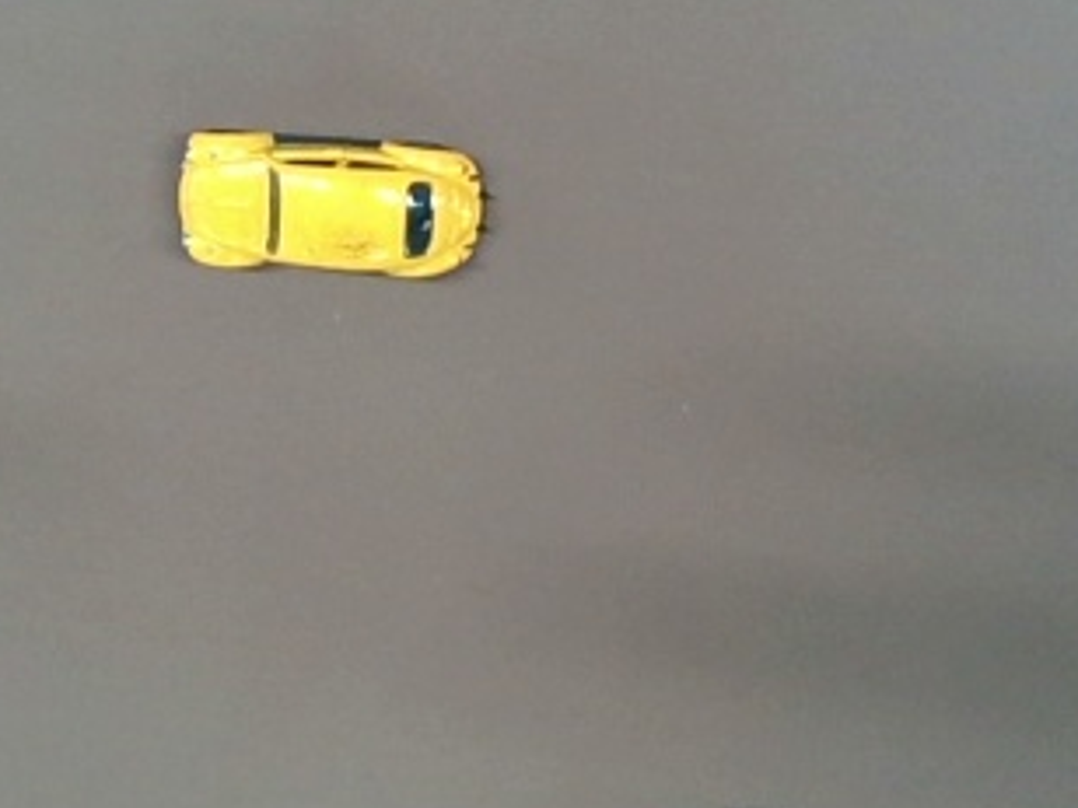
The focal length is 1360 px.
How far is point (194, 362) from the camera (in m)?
0.512
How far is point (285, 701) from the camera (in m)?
0.546
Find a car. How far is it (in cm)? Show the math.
Position in the image: (330, 204)
Opposite edges: (176, 195), (483, 213)
Span in pixels = sqrt((483 - 176)**2 + (213 - 195)**2) = 308 px
True span ~ 10.6 cm
Distance from the camera = focal length * true span / span in pixels = 1360 * 10.6 / 308 = 46.8 cm
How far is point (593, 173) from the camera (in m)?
0.482
